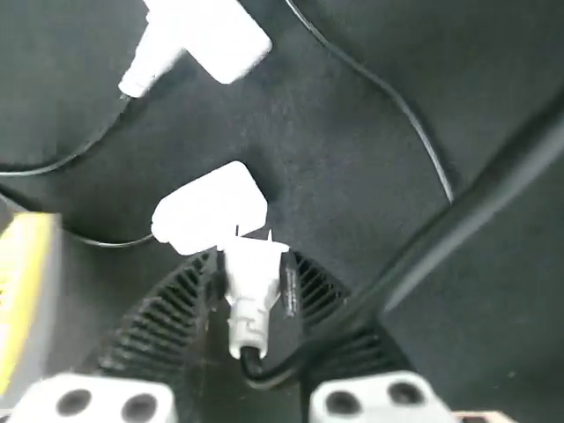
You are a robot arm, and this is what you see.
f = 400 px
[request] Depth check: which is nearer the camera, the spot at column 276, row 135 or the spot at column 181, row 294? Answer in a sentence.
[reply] Looking at the spot at column 276, row 135 and the spot at column 181, row 294, the camera sits closer to the spot at column 181, row 294.
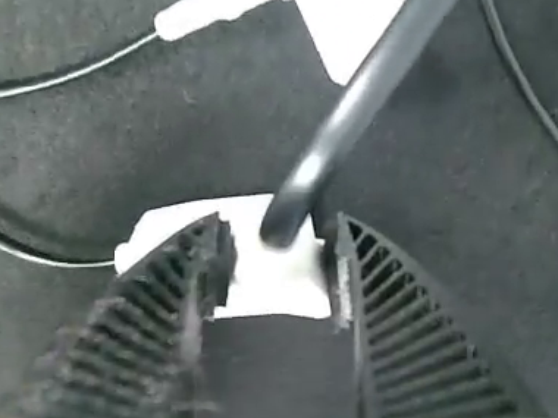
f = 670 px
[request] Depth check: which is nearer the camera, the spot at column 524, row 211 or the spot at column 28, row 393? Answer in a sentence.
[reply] Looking at the spot at column 524, row 211 and the spot at column 28, row 393, the camera sits closer to the spot at column 28, row 393.
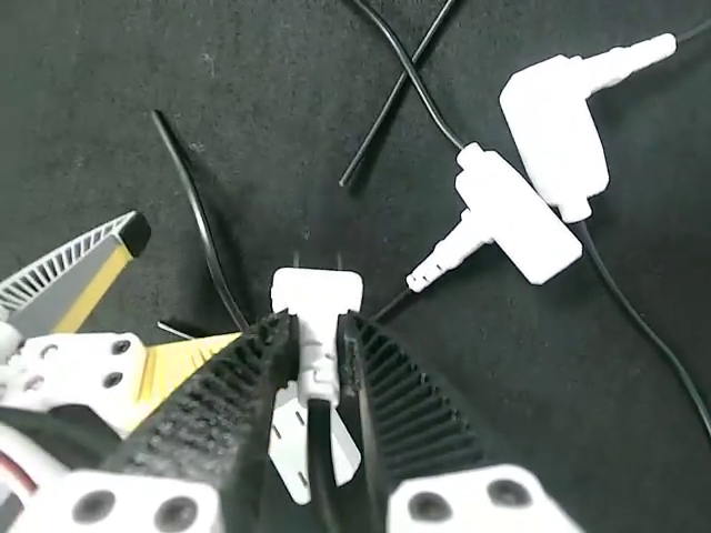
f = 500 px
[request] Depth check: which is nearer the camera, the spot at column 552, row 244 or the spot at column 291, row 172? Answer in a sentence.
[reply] Looking at the spot at column 552, row 244 and the spot at column 291, row 172, the camera sits closer to the spot at column 552, row 244.
